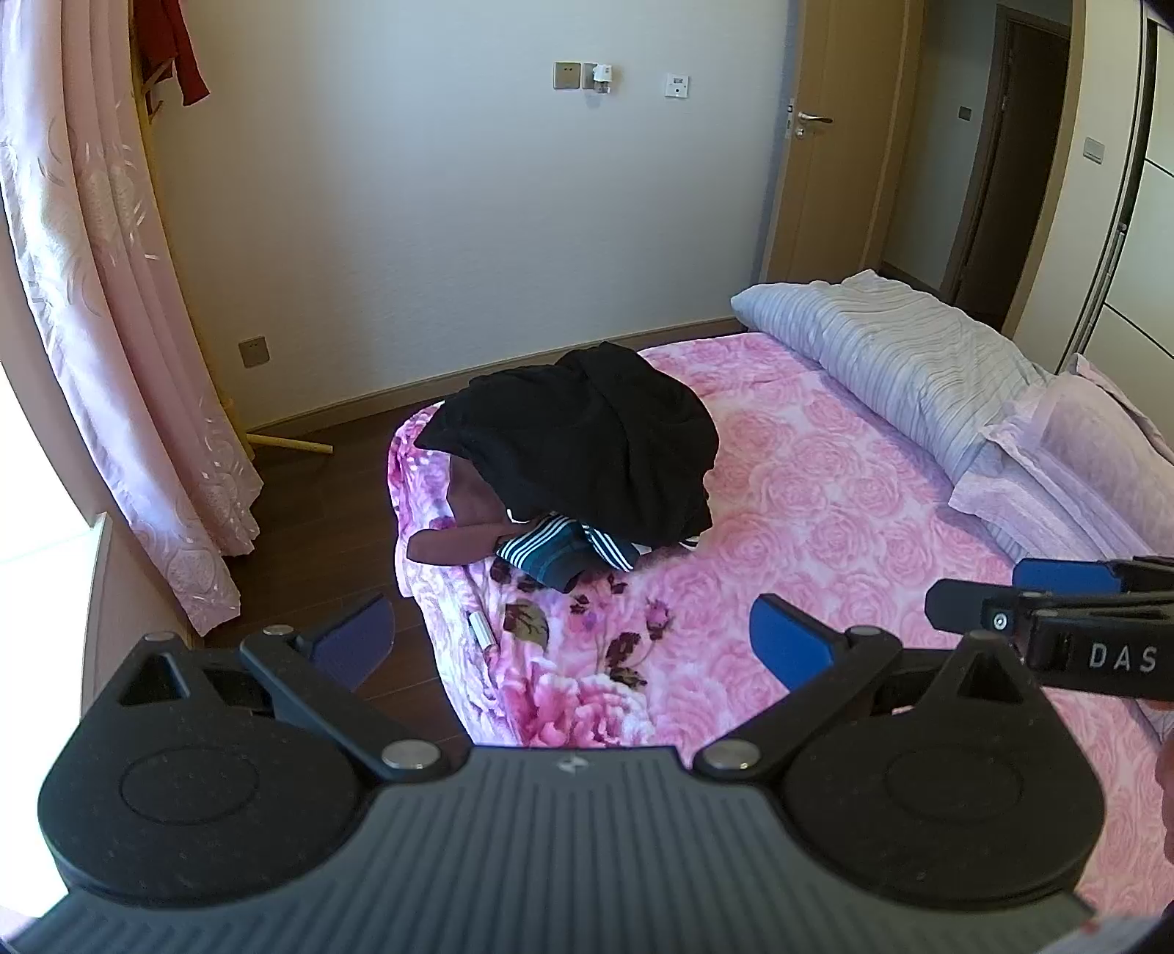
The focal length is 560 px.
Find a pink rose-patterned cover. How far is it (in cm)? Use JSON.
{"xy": [833, 514], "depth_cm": 76.3}
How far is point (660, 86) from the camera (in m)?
1.384
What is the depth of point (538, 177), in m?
1.482
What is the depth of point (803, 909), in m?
0.037
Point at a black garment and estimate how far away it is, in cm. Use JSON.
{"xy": [596, 439], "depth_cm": 64.0}
